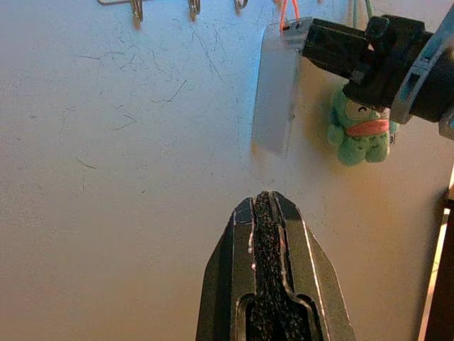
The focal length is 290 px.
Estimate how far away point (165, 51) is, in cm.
19.7
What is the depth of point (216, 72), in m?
0.216
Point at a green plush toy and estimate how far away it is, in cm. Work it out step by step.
Location: (358, 129)
Edge pixels: (329, 122), (389, 143)
Size in pixels = √((389 − 329)² + (143 − 122)²) = 64 px
True size ≈ 5.6 cm
Distance from the camera = focal length × true size ÷ size in pixels = 290 × 5.6 ÷ 64 = 25.4 cm
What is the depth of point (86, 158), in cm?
20.0
